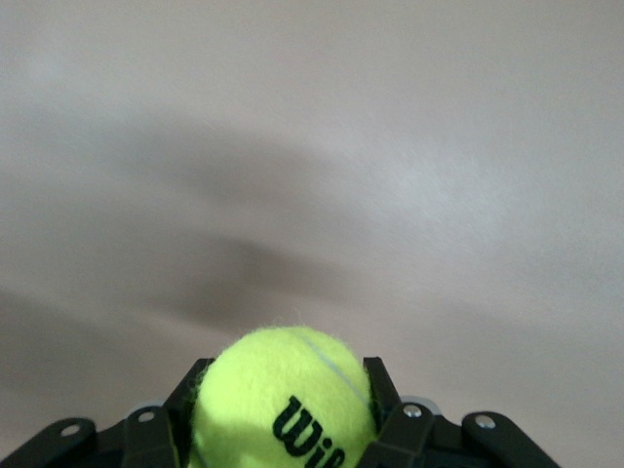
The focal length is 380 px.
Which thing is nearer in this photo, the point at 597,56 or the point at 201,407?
the point at 201,407

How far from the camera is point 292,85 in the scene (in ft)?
0.86

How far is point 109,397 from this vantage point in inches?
11.84

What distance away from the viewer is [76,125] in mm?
269

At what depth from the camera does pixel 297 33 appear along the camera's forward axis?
0.26 metres

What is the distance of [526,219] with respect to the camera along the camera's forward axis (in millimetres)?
274

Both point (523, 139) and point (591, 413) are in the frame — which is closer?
point (523, 139)

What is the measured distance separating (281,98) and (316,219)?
0.09 meters

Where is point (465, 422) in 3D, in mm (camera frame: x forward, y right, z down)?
(108, 44, 54)

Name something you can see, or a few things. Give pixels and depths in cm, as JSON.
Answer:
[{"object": "ball", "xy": [285, 400], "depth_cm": 10.9}]

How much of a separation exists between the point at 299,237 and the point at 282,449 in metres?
0.18

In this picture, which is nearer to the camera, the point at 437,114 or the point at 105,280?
the point at 437,114

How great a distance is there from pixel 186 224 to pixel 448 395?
0.24 metres

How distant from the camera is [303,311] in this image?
0.29 m

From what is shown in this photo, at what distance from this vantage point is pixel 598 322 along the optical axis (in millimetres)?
284

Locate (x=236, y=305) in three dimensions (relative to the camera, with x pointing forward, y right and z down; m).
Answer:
(0.288, -0.059, 0.053)

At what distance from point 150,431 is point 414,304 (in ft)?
0.72

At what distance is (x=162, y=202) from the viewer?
0.907 ft
